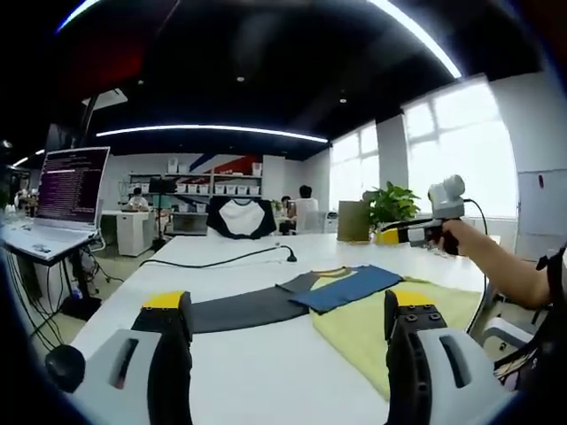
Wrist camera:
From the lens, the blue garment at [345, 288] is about 16.4 inches away.
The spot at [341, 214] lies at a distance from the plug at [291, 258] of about 23.3 inches.
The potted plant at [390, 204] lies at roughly 37.6 inches from the camera.
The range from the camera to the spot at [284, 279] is 19.4 inches.
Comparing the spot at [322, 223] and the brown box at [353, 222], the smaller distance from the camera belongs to the brown box at [353, 222].
